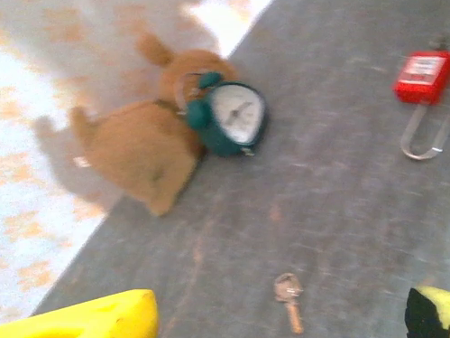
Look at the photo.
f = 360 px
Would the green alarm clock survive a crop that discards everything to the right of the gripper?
yes

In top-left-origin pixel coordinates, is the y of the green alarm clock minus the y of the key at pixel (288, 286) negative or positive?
negative

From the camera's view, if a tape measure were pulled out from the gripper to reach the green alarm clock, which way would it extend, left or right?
left

